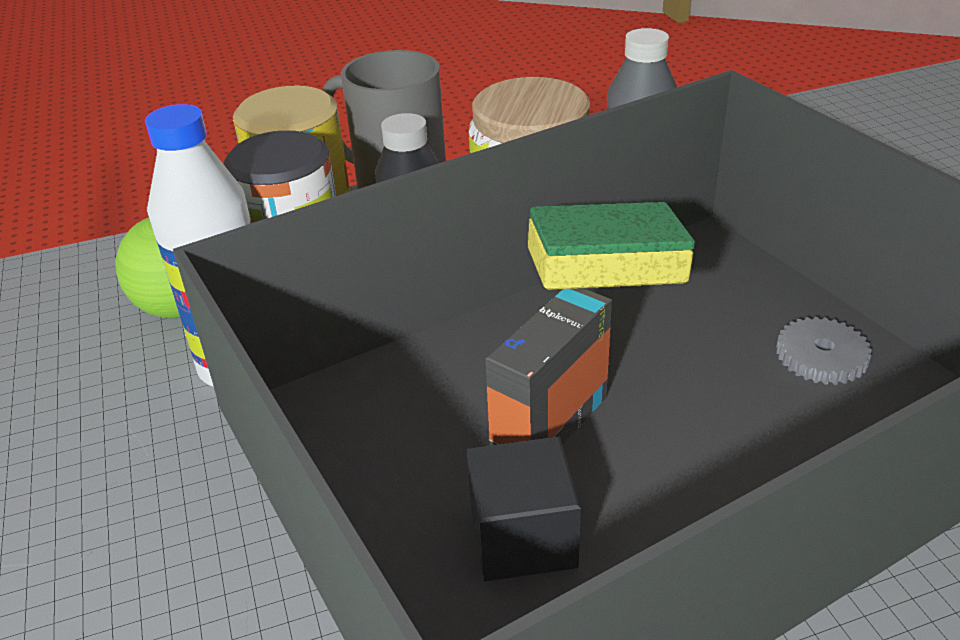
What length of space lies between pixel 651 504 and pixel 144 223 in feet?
1.248

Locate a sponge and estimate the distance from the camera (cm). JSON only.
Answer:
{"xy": [609, 245], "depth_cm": 51.8}

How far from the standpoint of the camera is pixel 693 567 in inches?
14.01

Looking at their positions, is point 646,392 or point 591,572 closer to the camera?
point 591,572

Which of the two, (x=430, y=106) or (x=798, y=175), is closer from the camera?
(x=798, y=175)

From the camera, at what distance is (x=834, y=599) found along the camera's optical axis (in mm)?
453

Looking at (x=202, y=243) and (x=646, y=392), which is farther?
(x=646, y=392)

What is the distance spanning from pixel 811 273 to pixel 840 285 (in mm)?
25

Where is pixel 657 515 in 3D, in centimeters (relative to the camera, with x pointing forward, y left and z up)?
(49.8, -9.5, -10.4)

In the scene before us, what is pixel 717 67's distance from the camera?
248.4cm

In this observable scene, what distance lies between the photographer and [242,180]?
0.567m

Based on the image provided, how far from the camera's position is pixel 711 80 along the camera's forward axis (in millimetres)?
646

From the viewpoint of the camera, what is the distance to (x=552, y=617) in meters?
0.320

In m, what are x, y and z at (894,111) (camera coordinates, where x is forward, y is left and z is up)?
(0.856, -0.380, 0.191)

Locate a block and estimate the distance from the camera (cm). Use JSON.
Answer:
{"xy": [524, 508], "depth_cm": 44.4}

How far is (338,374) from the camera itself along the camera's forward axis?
0.598 metres

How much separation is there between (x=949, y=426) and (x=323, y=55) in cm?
247.7

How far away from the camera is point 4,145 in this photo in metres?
2.306

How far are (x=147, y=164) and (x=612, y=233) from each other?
1900 mm
